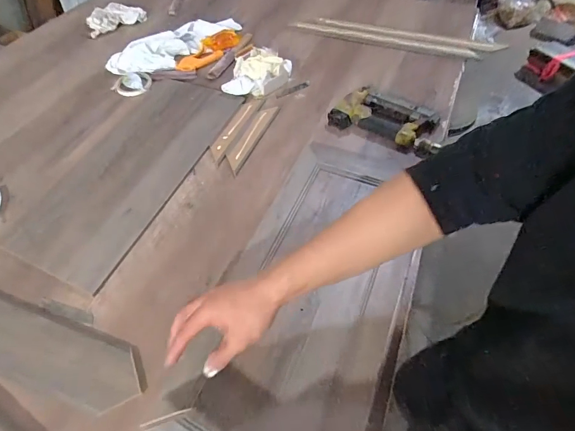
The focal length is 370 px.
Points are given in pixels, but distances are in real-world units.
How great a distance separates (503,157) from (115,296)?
1.715 feet

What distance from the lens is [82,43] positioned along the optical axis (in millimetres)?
986

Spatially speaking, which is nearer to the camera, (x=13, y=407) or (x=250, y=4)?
(x=13, y=407)

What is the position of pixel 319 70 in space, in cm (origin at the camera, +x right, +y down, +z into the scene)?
(7.9, -37.4, 93.1)

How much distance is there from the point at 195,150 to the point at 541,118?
0.590m

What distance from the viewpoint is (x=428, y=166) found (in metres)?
0.417

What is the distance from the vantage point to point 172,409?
0.476 meters

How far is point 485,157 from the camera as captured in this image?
0.376m

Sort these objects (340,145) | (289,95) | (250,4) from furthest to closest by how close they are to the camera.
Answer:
1. (250,4)
2. (289,95)
3. (340,145)

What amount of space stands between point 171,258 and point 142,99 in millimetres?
467

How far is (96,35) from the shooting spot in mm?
1012

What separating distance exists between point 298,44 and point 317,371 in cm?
87.5

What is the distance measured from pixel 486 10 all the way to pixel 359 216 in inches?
101.82

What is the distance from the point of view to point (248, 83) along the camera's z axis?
85.2 centimetres

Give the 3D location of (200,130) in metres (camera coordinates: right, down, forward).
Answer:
(-0.194, -0.189, 0.793)

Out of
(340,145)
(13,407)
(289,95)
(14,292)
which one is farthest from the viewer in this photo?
(289,95)

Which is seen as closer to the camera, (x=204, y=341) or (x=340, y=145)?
(x=204, y=341)

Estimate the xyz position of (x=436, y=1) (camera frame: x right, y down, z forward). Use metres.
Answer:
(0.427, -0.621, 1.071)

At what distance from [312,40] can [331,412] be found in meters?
0.939

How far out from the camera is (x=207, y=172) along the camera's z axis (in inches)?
28.45

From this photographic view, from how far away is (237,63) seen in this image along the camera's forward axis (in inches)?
35.90

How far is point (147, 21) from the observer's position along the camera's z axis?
1.089m

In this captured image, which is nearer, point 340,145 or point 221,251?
point 221,251
